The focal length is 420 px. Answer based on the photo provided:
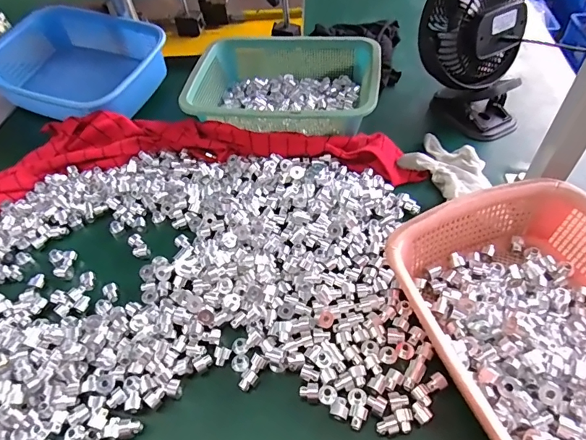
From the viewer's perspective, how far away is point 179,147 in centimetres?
59.6

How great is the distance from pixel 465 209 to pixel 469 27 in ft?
0.805

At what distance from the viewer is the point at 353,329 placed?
413 millimetres

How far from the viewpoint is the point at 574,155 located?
17.40 inches

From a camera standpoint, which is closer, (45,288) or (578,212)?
(578,212)

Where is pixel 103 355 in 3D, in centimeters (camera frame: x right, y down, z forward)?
(-18.4, 13.1, 40.7)

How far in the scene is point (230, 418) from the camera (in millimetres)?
383

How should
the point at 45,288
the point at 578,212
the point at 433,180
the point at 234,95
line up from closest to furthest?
the point at 578,212 → the point at 45,288 → the point at 433,180 → the point at 234,95

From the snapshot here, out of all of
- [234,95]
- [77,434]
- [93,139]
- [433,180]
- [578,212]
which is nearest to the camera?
[77,434]

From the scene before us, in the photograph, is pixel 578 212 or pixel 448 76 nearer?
pixel 578 212

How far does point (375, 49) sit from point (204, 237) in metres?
0.367

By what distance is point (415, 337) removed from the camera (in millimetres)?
405

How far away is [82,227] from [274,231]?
0.249 metres

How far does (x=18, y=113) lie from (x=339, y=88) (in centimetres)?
54.6

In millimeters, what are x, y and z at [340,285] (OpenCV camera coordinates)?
(50, 70, 446)

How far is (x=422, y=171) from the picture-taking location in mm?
543

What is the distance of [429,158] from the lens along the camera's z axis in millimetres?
539

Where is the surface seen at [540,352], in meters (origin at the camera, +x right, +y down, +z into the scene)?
(0.205, 0.110, 0.347)

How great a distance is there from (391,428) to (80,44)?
2.642ft

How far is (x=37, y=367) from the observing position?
0.394 m

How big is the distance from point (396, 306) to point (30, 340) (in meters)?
0.365

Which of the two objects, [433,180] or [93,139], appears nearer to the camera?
[433,180]

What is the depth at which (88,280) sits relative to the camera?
18.57 inches
